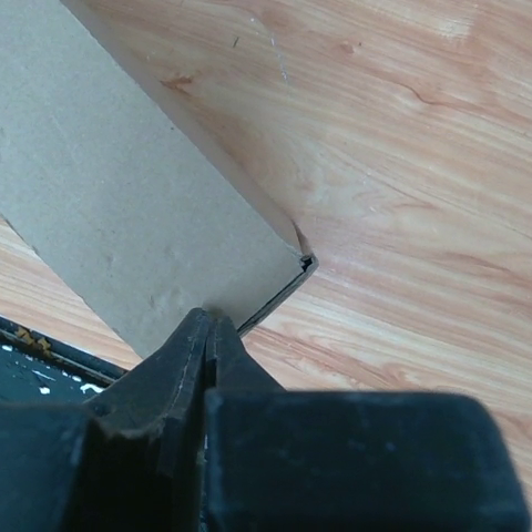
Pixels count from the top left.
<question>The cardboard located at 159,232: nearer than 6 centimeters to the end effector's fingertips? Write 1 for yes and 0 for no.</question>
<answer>1</answer>
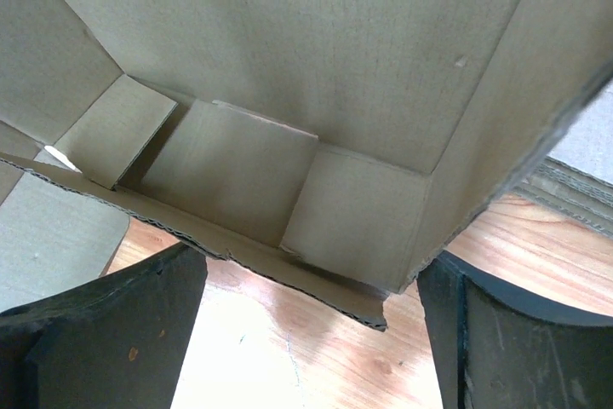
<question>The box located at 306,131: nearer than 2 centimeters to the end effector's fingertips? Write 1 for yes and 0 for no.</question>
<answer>0</answer>
